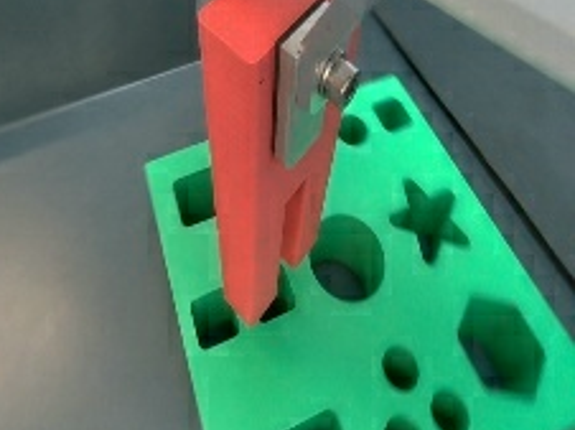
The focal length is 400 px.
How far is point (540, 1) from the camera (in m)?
0.061
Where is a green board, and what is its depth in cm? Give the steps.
Location: (423, 362)
Endpoints: (191, 375), (514, 259)
Apparent size = sqrt((514 - 191)**2 + (375 - 259)**2) = 343 px
Actual size ~ 22.9 cm
Distance = focal length * actual size / apparent size = 400 * 22.9 / 343 = 26.7 cm
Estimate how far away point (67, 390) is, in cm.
28.3
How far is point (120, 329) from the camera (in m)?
0.304
